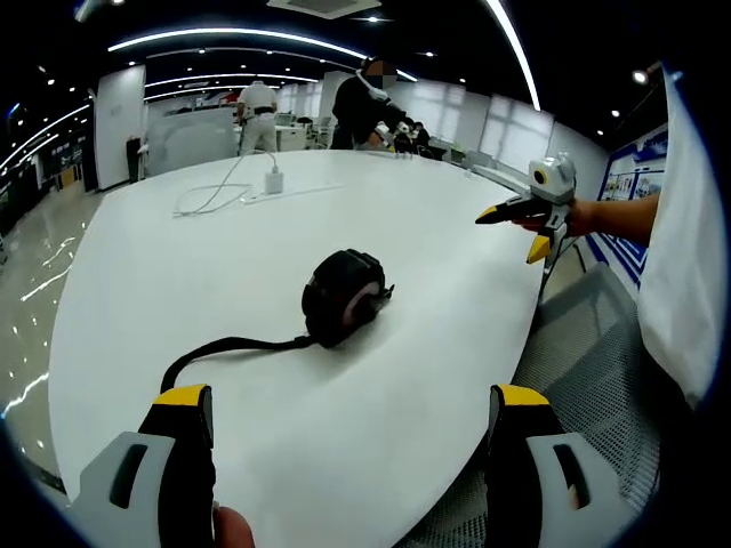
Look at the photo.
How far does the spot at pixel <230, 233> lie from the point of view of this shot in inches?
Looks like 15.0 inches.
Distance from camera: which is greater, the spot at pixel <350, 70> or the spot at pixel <306, 99>?
That would be the spot at pixel <306, 99>.
For this image, determine the depth of the spot at pixel <209, 346>. Answer in inches.
Looks like 7.5 inches.
